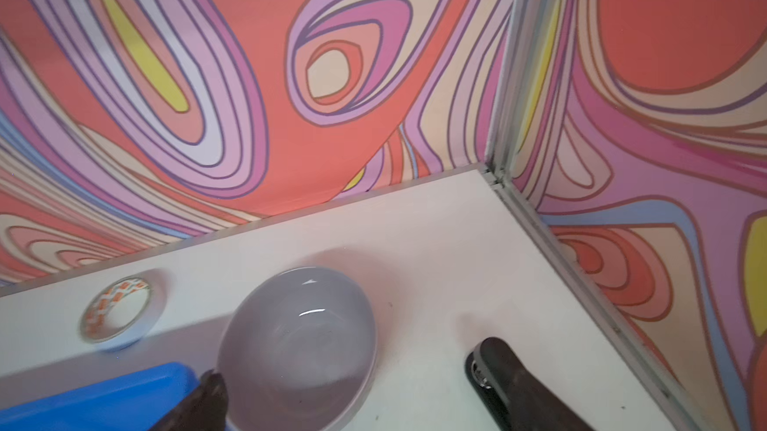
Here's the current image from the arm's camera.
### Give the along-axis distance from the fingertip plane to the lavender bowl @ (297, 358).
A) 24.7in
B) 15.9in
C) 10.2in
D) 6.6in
D

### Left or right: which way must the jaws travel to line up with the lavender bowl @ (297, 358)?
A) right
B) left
B

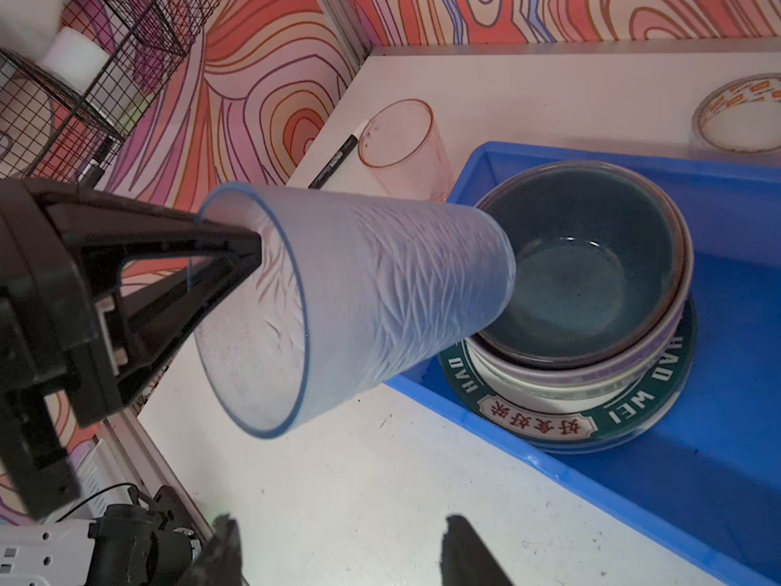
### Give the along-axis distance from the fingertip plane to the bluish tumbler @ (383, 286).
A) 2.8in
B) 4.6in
A

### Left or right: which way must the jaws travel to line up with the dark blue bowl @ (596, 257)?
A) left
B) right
B

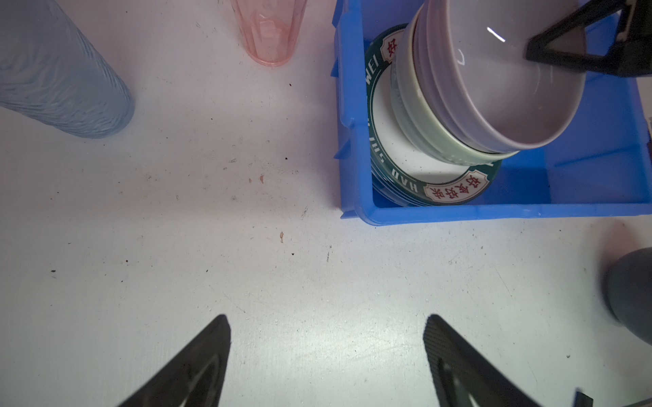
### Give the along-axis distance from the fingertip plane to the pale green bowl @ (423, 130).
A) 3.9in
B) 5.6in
B

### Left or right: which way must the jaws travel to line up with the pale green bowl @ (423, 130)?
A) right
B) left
A

